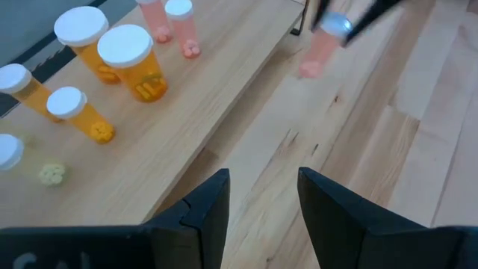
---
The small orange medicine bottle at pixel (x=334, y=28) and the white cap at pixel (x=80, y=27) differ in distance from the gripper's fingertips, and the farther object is the white cap.
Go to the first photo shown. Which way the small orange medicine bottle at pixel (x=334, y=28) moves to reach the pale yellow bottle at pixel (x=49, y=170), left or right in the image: left.
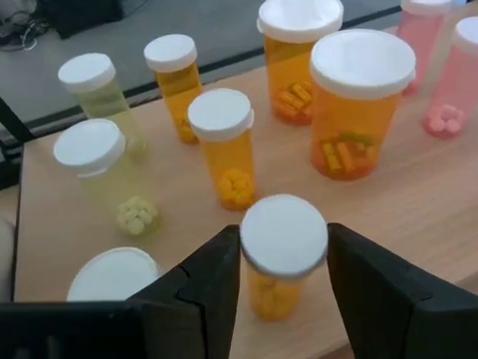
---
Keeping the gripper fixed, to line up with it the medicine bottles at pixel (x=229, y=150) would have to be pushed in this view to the right.
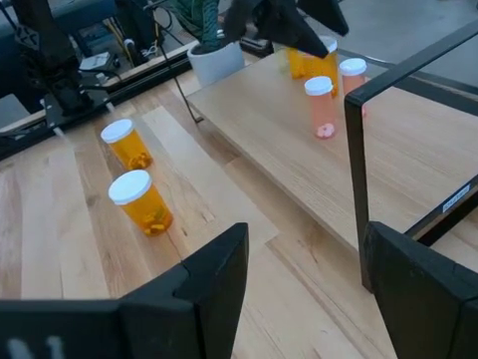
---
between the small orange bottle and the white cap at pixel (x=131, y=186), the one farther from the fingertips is the white cap.
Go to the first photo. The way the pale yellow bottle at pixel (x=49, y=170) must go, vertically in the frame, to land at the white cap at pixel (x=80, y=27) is up.
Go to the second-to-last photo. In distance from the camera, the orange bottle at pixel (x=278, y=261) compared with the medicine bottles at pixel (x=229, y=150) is closer.
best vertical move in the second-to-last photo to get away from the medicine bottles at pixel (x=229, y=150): down
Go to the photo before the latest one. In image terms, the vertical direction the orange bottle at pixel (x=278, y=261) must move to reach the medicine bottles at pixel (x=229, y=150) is up.
